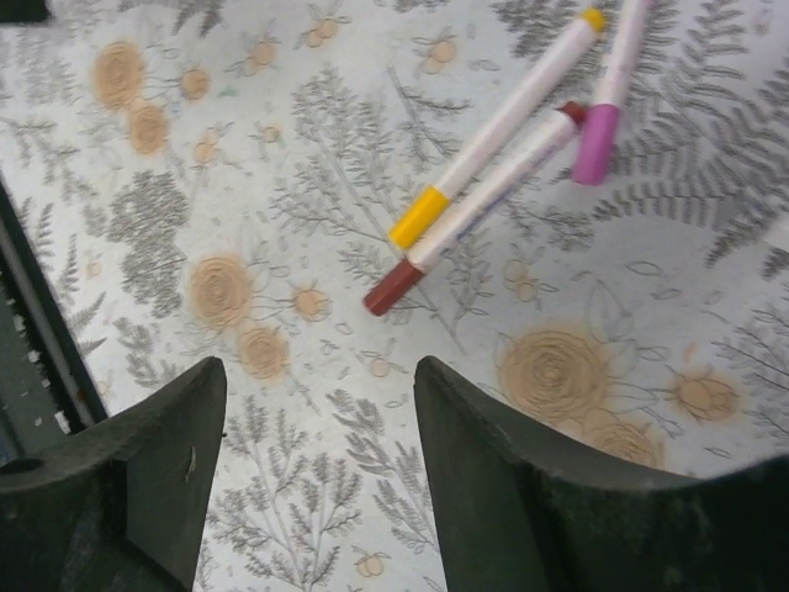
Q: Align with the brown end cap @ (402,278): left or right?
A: right
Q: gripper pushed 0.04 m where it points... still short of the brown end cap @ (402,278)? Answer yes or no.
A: yes
